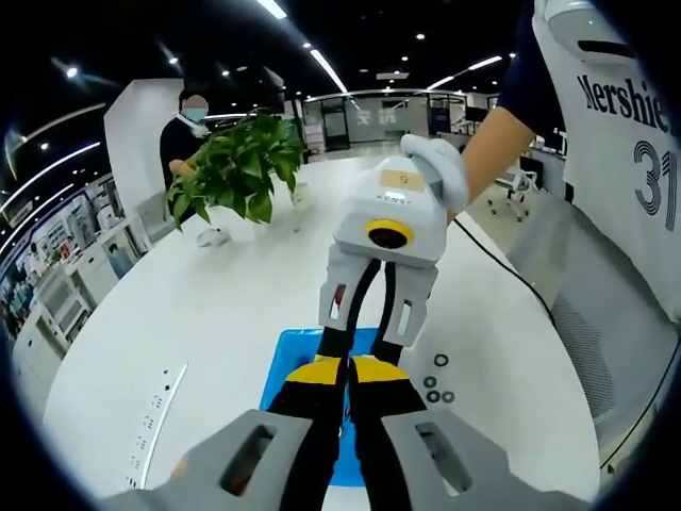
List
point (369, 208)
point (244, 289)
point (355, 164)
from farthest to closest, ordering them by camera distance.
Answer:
point (355, 164), point (244, 289), point (369, 208)

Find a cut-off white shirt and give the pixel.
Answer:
[628,159]

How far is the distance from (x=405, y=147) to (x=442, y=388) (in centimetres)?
24.4

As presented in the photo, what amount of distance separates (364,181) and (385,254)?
0.175 ft

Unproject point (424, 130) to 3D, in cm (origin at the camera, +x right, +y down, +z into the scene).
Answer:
(227.1, -359.6, 540.2)

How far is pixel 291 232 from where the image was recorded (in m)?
0.594

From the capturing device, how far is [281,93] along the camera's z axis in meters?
1.459

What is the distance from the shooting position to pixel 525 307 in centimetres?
26.8

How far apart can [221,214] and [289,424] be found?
611 mm

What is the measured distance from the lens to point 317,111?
17.965 feet

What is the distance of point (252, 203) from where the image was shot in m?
0.476

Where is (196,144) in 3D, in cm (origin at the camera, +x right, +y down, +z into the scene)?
(-87.8, -66.4, 99.3)

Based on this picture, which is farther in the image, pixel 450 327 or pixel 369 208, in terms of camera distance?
pixel 450 327

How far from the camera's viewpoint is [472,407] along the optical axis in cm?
17.4

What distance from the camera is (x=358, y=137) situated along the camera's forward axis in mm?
5791

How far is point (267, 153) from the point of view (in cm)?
45.8

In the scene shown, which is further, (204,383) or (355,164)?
(355,164)

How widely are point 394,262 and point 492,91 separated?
7.191 metres
